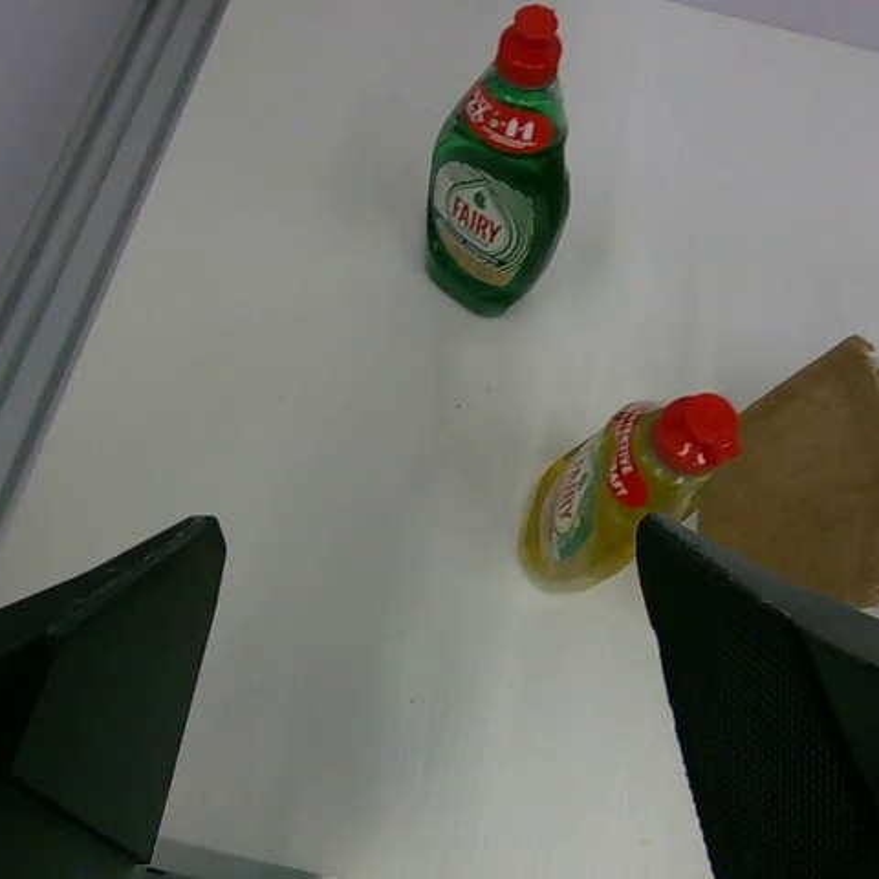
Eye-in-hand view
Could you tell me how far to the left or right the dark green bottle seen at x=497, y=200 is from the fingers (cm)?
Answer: 4 cm right
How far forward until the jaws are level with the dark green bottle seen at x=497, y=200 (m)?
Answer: 0.28 m
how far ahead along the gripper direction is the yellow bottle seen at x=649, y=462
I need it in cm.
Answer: 10 cm
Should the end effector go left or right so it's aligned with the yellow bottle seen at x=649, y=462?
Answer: right
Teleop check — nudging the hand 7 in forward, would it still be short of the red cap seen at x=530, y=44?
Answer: yes
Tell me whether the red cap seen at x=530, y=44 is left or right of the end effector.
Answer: right
